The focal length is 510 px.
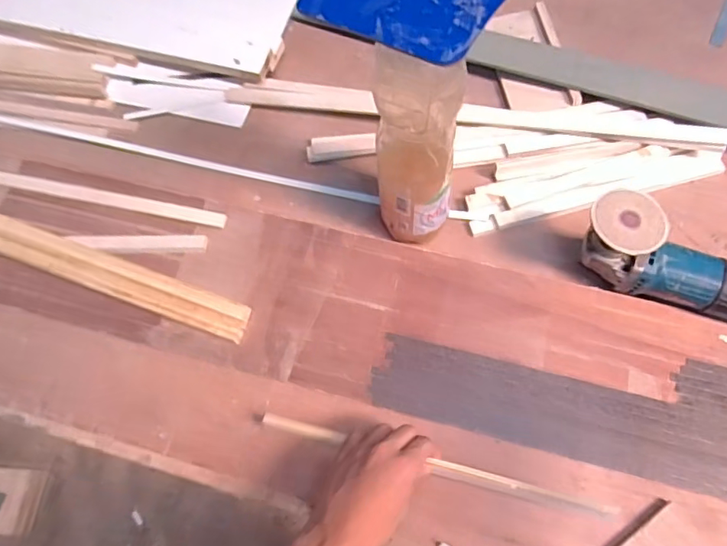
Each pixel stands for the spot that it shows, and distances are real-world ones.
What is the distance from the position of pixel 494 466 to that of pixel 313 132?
1.669 ft

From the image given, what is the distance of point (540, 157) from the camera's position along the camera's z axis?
2.228 ft

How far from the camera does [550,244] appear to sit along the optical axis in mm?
656

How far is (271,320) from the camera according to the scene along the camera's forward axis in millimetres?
624

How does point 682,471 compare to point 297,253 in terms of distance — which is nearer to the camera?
point 682,471

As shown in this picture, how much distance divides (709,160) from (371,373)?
0.542 meters

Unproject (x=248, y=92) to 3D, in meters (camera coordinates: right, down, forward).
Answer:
(-0.170, -0.269, 0.780)

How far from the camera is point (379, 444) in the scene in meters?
0.469

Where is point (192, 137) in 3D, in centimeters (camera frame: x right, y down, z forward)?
(-24.9, -19.8, 76.3)

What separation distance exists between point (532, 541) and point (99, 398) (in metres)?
0.498

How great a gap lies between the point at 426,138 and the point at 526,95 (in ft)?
1.146

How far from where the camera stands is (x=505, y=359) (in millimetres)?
585

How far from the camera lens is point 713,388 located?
0.551 m

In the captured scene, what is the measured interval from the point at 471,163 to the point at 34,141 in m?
0.639

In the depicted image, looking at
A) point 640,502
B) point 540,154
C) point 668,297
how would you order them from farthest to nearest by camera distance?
point 540,154
point 668,297
point 640,502

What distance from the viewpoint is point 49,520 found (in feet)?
4.469

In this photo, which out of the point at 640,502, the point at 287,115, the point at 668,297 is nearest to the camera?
the point at 640,502

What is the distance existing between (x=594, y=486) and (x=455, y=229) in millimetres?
336

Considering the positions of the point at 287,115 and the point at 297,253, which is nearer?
the point at 297,253

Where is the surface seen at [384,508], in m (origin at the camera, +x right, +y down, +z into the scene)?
(0.019, 0.201, 0.435)

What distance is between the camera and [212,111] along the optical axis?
778 mm

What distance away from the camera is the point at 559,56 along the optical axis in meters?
0.740

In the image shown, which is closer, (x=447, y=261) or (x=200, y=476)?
(x=200, y=476)
